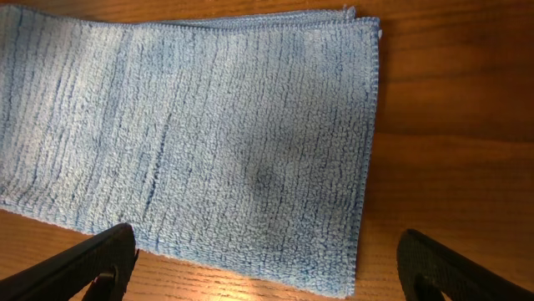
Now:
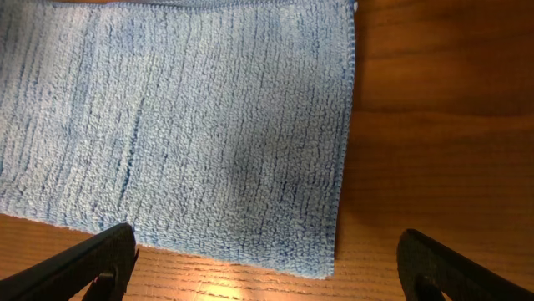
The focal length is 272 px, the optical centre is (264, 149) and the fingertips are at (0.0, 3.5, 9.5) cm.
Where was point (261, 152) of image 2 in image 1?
[283, 170]
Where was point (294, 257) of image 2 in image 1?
[316, 275]
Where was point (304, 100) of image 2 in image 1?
[326, 121]
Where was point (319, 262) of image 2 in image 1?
[340, 282]
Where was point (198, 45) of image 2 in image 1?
[225, 65]
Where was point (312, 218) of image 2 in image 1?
[333, 238]
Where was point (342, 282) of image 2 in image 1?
out of view
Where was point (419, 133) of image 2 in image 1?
[442, 156]
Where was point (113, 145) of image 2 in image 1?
[140, 158]
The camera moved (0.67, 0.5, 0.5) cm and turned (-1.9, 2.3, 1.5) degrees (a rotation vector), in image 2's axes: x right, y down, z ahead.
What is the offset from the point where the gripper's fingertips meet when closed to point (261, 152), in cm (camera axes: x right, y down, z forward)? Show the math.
Same point in image 1: (283, 170)
Lens distortion: small
Without the rotation = (283, 170) rotated by (1.9, -2.3, -1.5) degrees = (272, 161)
Shift in x = 272 - 261 = 11 px
Pixels from centre = 272 - 264 = 8 px
Depth = (focal length · move right - pixels from centre · move ahead) / shift = (272 · 0.67 - 8 · 0.5) / 11 = (182.24 - 4) / 11 = 178.24 / 11 = 16.2 cm
Right of the camera = (x - centre x) · depth / focal length = (261 - 264) · 16.2 / 272 = -0.2 cm
Down from the camera = (y - centre y) · depth / focal length = (152 - 149) · 16.2 / 272 = 0.2 cm
From the fingertips = (right, down, depth) - fingertips = (-0.2, 0.2, 16.2) - (0.0, 3.5, 9.5) = (-0.2, -3.3, 6.7) cm
If I closed now, would that point be between the fingertips? no
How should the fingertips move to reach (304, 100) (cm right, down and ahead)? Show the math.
Same point in image 1: (326, 121)
Lens distortion: small
Without the rotation = (326, 121) rotated by (1.9, -2.3, -1.5) degrees = (314, 111)
Shift in y = 111 - 100 = 11 px
Pixels from centre = 111 - 149 = -38 px
Depth = (focal length · move down - pixels from centre · move ahead) / shift = (272 · 0.5 - (-38) · 0.5) / 11 = (136 - (-19)) / 11 = 155 / 11 = 14.1 cm
Right of the camera = (x - centre x) · depth / focal length = (304 - 264) · 14.1 / 272 = 2.1 cm
Down from the camera = (y - centre y) · depth / focal length = (100 - 149) · 14.1 / 272 = -2.5 cm
From the fingertips = (right, down, depth) - fingertips = (2.1, -2.5, 14.1) - (0.0, 3.5, 9.5) = (2.1, -6.0, 4.6) cm
If I closed now, would that point be between the fingertips? no
